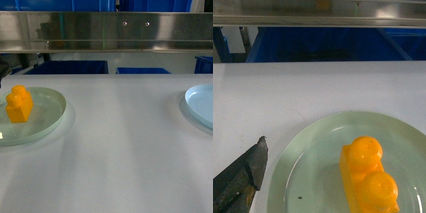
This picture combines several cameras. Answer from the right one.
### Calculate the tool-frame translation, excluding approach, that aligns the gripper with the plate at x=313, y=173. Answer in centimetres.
3.0 centimeters to the left; 9.3 centimeters down.

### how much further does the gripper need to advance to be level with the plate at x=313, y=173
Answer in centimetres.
7.2 centimeters.

